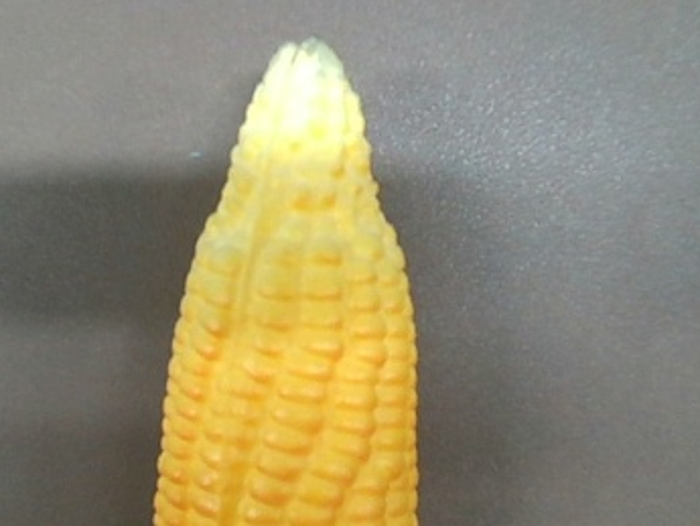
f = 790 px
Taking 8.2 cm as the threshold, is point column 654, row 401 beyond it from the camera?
yes

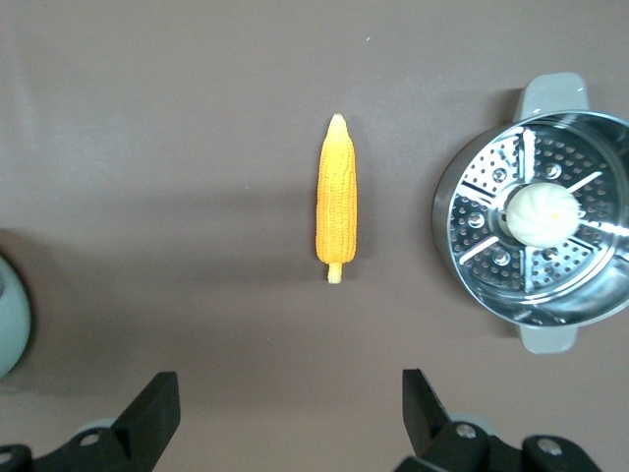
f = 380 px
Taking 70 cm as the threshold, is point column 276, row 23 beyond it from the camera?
no

